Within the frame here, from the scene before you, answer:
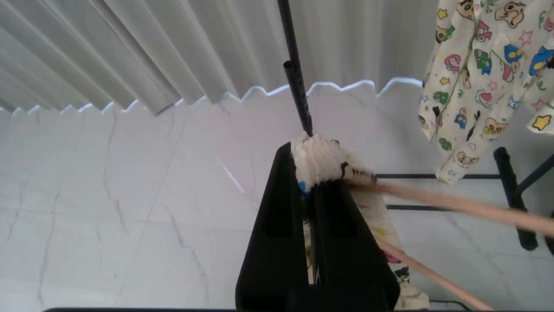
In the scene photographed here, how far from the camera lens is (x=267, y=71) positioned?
4.843 feet

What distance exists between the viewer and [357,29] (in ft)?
3.994

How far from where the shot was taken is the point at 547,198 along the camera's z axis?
39.82 inches

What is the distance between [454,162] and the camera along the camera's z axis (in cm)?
73.1

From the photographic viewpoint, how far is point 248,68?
4.824 feet

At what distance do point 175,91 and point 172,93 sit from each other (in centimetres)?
1.8

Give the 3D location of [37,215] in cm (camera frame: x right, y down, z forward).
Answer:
(-133.4, 31.7, 153.8)

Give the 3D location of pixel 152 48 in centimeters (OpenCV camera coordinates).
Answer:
(-59.8, -53.6, 134.8)

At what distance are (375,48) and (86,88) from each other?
1.697m

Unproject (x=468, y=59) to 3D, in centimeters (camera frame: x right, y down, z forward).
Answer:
(41.4, -21.3, 58.7)

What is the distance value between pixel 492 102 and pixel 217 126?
1242 millimetres

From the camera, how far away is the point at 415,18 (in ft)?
3.698

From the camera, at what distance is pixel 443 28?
1.922ft

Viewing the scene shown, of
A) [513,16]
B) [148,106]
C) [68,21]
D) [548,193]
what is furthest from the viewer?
[148,106]

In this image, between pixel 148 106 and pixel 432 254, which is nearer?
pixel 432 254

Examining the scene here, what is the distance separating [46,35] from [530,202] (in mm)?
2271

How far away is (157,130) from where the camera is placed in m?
1.638

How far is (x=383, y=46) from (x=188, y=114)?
110.1 centimetres

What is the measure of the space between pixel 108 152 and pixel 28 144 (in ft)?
2.244

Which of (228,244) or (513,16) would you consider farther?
(228,244)

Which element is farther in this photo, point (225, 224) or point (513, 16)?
point (225, 224)

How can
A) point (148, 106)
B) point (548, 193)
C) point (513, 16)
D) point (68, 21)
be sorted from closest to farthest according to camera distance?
point (513, 16), point (548, 193), point (68, 21), point (148, 106)

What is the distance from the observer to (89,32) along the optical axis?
1278 mm
